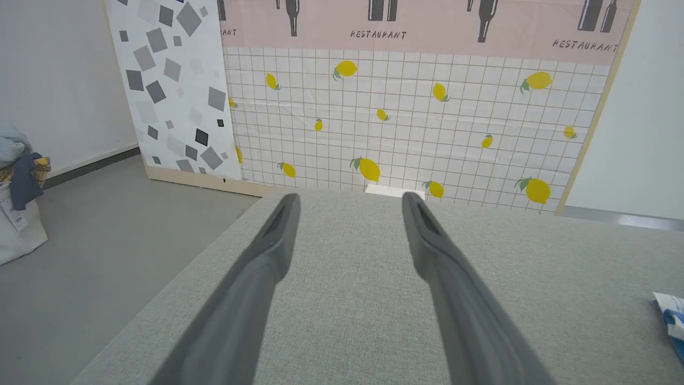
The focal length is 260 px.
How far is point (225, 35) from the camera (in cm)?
93.9
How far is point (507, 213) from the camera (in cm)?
45.1
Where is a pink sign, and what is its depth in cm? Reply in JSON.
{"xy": [559, 30], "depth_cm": 70.9}
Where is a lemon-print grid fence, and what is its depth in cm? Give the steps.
Location: (424, 146)
Edges: (231, 111), (583, 140)
Size in the image = √((583 − 231)² + (140 − 111)²) = 353 px
Real size ≈ 124.0 cm
Distance = focal length × real size / size in the image = 260 × 124.0 / 353 = 91.3 cm
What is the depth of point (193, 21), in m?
0.943
